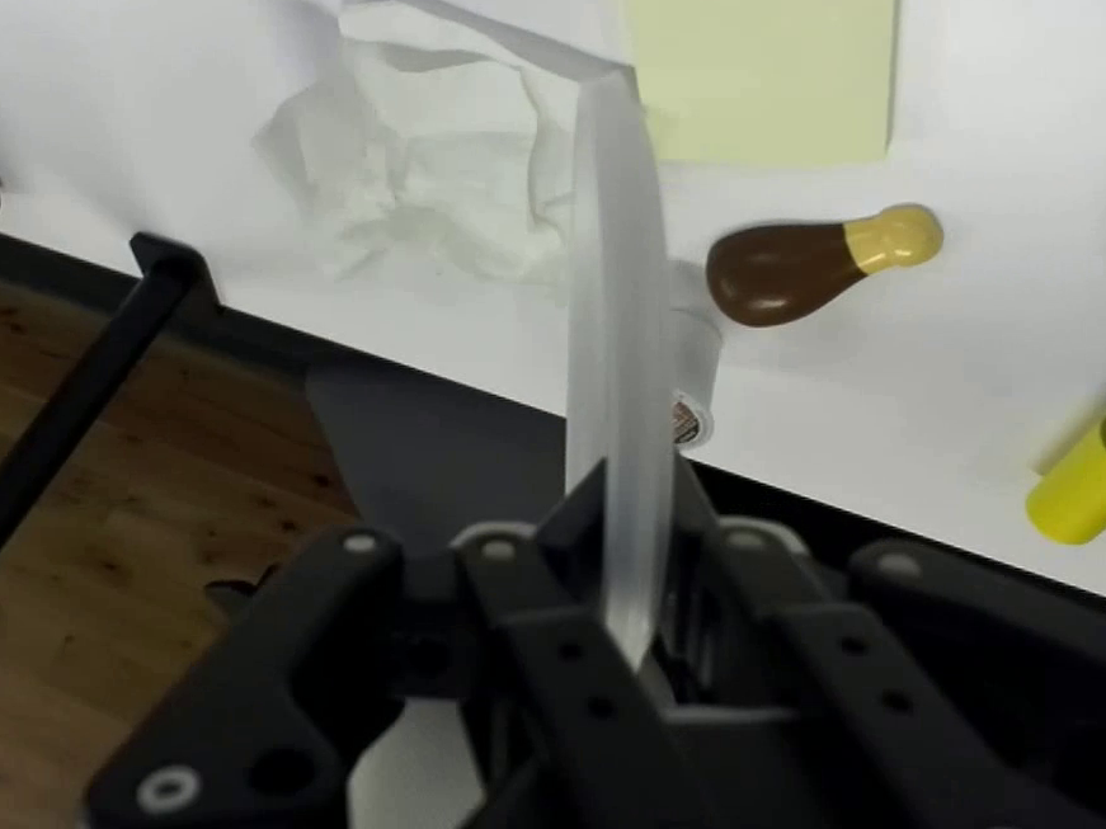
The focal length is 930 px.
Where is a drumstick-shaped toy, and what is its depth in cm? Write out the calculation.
Location: (781, 274)
Edges: (706, 284), (938, 251)
Size in pixels = sqrt((938 - 706)^2 + (284 - 251)^2) = 234 px
True size ≈ 8.2 cm
Distance from the camera = focal length * true size / size in pixels = 930 * 8.2 / 234 = 32.6 cm
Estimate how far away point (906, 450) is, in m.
0.433
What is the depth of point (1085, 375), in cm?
35.5
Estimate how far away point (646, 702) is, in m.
0.088
